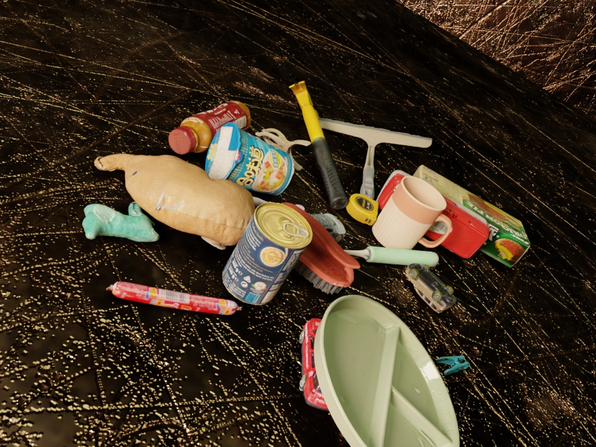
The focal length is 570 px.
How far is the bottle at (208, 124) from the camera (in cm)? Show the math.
Endpoints: (170, 147), (248, 108)
Physical size ≈ 14.1 cm
Size in the image = sqrt((248 - 170)^2 + (147 - 108)^2) = 87 px
Depth = focal length * physical size / size in the image = 570 * 14.1 / 87 = 92.4 cm
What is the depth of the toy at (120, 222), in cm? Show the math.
Endpoints: (82, 222), (152, 222)
Physical size ≈ 8.5 cm
Size in the image = 152 - 82 = 70 px
Depth = focal length * physical size / size in the image = 570 * 8.5 / 70 = 69.2 cm
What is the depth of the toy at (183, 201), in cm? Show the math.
Endpoints: (96, 157), (246, 224)
Physical size ≈ 21.5 cm
Size in the image = sqrt((246 - 96)^2 + (224 - 157)^2) = 164 px
Depth = focal length * physical size / size in the image = 570 * 21.5 / 164 = 74.7 cm
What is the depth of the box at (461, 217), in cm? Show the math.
Endpoints: (383, 186), (483, 244)
Physical size ≈ 20.8 cm
Size in the image = sqrt((483 - 383)^2 + (244 - 186)^2) = 116 px
Depth = focal length * physical size / size in the image = 570 * 20.8 / 116 = 102.2 cm
